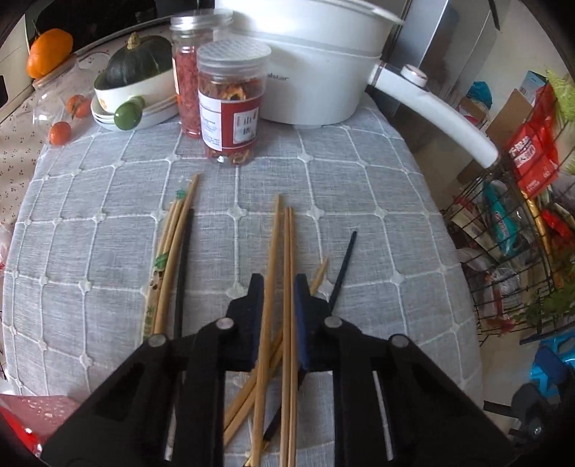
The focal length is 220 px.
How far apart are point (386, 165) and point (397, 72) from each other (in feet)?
0.404

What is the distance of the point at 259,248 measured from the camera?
0.180 m

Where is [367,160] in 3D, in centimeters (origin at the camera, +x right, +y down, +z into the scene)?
(11.0, -8.1, 24.8)

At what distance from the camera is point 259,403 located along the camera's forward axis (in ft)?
0.379

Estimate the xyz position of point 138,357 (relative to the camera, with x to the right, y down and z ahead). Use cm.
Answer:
(-4.8, 4.5, 5.4)

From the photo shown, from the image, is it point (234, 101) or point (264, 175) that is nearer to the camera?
point (234, 101)

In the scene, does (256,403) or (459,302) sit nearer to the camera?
(256,403)

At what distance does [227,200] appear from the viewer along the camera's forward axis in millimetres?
197

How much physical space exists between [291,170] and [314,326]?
174 mm

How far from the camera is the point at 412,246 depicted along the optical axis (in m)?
0.200

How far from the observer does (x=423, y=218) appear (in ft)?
0.714

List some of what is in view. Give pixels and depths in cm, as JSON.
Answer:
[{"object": "white electric pot", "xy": [316, 72], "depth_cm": 17.8}, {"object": "black chopstick", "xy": [343, 273], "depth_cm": 17.7}, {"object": "grey checked cloth", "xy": [359, 201], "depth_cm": 21.7}, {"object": "green squash", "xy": [137, 68], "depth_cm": 17.0}]

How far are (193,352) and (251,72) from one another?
169mm

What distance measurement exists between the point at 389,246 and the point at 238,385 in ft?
0.593

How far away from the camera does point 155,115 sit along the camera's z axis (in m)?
0.209

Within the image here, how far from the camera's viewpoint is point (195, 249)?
17.1 cm

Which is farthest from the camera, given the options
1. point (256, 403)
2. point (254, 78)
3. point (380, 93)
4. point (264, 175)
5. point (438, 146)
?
point (438, 146)

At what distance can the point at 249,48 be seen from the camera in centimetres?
12.9
